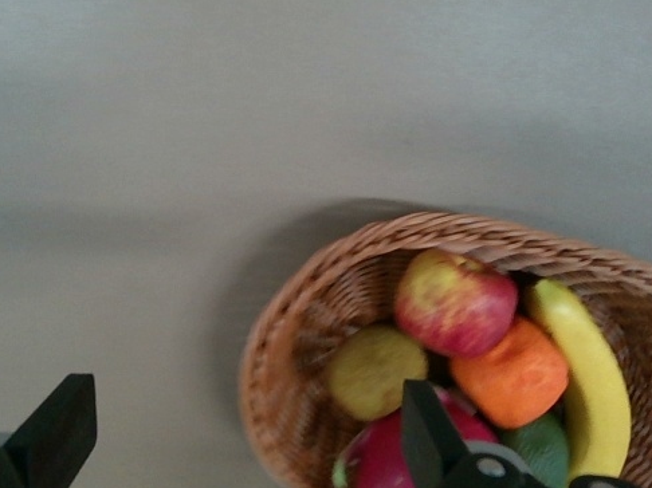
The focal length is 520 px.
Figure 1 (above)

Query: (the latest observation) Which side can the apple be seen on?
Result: Right
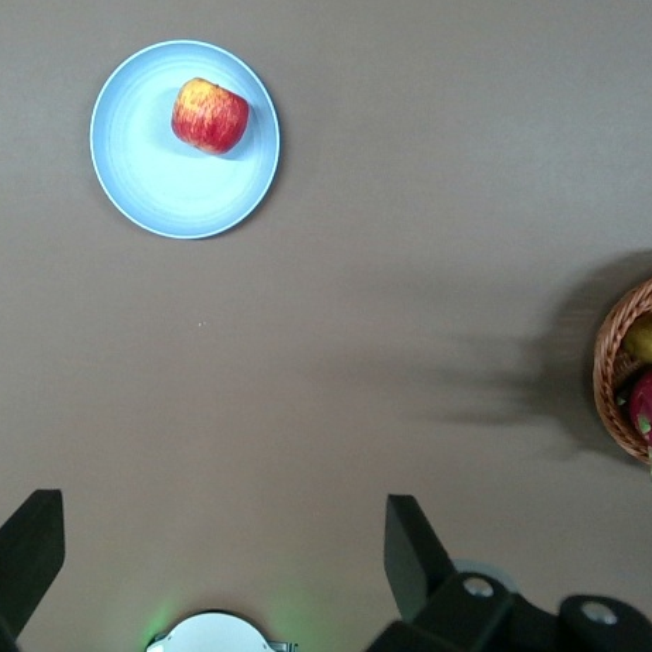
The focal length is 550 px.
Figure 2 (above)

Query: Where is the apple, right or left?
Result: Left
